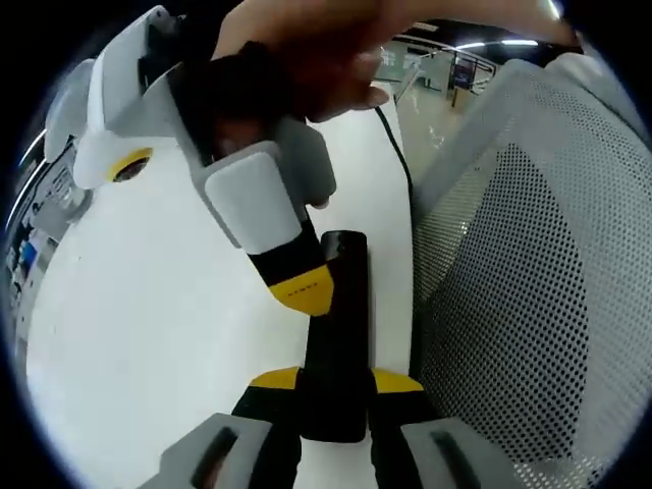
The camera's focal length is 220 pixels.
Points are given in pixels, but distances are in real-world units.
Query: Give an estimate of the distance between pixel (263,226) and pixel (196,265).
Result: 166mm
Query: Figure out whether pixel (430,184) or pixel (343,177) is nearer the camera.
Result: Pixel (430,184)
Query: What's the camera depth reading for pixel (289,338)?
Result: 138mm
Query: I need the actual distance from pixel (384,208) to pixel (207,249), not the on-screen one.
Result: 184mm
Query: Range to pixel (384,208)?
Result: 211mm
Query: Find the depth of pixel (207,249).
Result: 187mm
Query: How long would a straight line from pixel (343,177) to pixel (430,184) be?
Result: 103mm
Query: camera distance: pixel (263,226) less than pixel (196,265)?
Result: Yep
